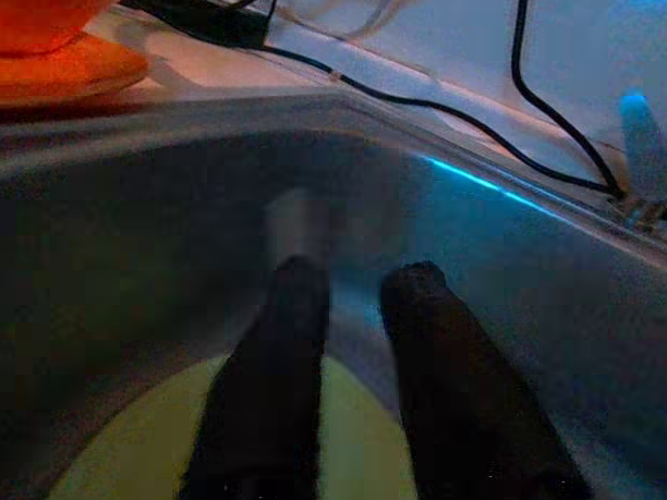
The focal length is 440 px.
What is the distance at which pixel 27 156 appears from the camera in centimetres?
17.4

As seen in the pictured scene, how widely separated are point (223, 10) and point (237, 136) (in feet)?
0.843

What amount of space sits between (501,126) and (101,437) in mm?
385

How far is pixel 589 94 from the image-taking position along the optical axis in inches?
13.51

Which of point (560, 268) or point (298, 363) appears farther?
point (560, 268)

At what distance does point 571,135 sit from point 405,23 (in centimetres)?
18.3

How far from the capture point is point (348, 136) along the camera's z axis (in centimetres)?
33.5

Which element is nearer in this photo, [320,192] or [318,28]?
[320,192]

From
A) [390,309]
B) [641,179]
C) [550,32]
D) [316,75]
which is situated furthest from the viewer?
[316,75]

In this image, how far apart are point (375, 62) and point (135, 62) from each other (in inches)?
10.18

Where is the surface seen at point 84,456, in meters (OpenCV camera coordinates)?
(-0.142, 0.118, 0.247)

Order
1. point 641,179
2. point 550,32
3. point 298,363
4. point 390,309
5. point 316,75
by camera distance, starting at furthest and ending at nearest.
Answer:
1. point 316,75
2. point 550,32
3. point 641,179
4. point 390,309
5. point 298,363

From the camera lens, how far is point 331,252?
1.217ft

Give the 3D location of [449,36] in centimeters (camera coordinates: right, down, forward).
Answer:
(10.5, -19.3, 39.2)

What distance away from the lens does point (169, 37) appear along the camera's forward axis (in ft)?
1.337

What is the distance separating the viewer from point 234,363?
0.067 metres

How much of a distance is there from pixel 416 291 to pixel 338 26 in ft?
1.413

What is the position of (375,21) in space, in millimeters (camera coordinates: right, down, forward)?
(41, -223, 423)

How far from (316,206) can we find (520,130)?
0.192 meters

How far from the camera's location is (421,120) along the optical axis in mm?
400

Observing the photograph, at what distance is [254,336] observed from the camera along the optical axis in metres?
0.073

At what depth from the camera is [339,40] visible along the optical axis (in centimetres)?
44.7

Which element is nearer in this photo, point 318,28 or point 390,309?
point 390,309
